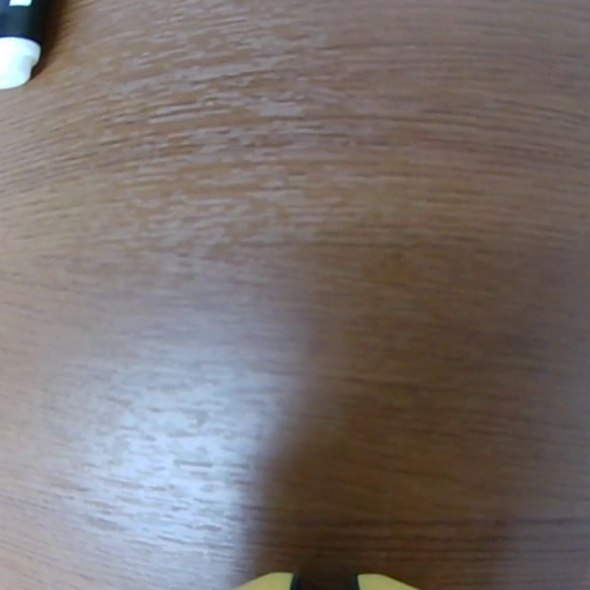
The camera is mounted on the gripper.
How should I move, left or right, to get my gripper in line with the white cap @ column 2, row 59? Left
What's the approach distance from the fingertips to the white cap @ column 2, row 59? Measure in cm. 2.5 cm
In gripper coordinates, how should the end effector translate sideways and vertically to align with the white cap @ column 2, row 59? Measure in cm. 6.8 cm to the left and 10.4 cm up
